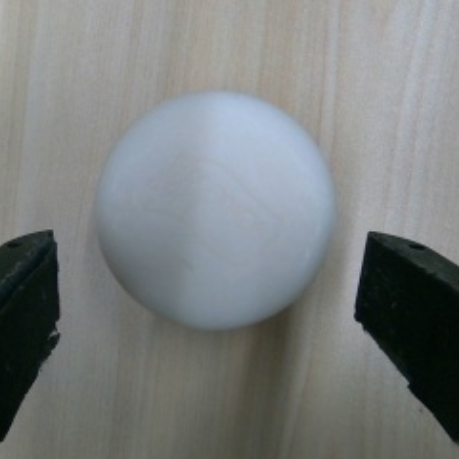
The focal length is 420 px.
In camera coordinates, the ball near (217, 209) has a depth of 10.7 centimetres.
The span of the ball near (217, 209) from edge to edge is 6.2 centimetres.
